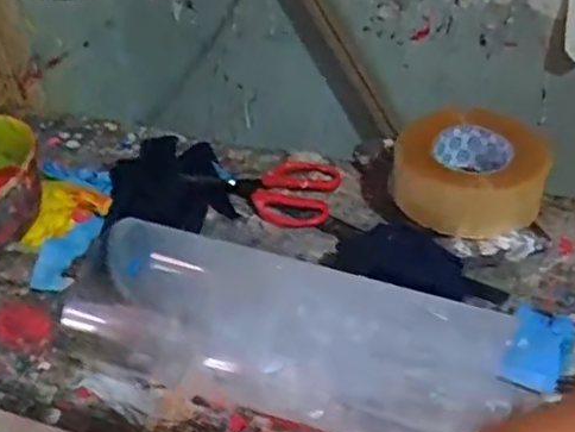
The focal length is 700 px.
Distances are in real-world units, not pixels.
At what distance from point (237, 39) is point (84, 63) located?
0.245 meters

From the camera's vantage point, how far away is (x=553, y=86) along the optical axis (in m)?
0.963

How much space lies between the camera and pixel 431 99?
1031 millimetres

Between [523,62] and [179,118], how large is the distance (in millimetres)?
538

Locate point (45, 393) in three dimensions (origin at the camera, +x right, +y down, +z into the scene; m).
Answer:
(-0.193, 0.142, 0.555)

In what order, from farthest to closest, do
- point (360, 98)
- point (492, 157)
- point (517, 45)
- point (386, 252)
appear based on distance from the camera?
point (360, 98)
point (517, 45)
point (492, 157)
point (386, 252)

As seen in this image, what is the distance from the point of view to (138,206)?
69.9cm

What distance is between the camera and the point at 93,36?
3.604 feet

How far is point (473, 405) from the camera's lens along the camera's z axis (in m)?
0.515

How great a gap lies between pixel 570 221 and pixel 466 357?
222mm

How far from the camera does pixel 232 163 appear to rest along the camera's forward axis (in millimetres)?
805

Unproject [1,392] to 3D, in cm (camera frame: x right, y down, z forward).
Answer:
(-23.1, 14.2, 56.1)

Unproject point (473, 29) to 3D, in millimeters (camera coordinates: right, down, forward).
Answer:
(254, -255, 965)

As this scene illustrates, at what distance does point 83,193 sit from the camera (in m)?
0.712

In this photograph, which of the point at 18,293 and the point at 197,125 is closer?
the point at 18,293

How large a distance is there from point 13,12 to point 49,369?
0.546 metres

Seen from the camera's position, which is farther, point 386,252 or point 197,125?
point 197,125

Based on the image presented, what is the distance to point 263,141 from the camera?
1148 mm

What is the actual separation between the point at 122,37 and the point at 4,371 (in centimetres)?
67.0

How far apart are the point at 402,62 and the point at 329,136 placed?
164 mm

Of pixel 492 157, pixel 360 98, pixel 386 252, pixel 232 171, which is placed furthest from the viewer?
pixel 360 98

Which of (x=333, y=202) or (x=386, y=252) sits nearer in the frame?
(x=386, y=252)

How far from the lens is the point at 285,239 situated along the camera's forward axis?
0.692 m
